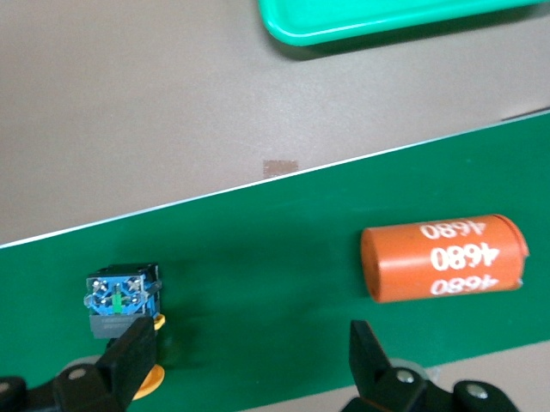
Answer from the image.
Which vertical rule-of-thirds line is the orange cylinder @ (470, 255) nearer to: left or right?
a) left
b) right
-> b
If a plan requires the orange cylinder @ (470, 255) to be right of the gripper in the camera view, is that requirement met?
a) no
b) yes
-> b
